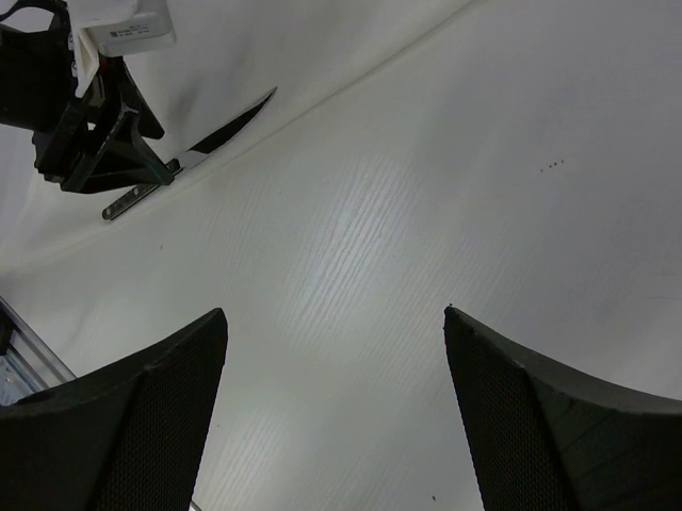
The knife at <208, 143> and the surface at <544, 470>: which of them is farther from the lens?
Answer:
The knife at <208, 143>.
What distance is the surface at <567, 66> from the camera at?
Answer:
Roughly 0.248 m.
Where along the depth axis is the surface at <490, 213>, counting from the camera?
Answer:
Roughly 0.273 m.
How far is the surface at <567, 66> to the knife at <208, 143>?
Answer:
Roughly 0.281 m.
Which is closer: the surface at <431, 325>, the surface at <165, 372>?
Answer:
The surface at <165, 372>.
Kindly provide the distance between the surface at <165, 372> and the surface at <431, 325>.
Answer:
Roughly 0.226 m.
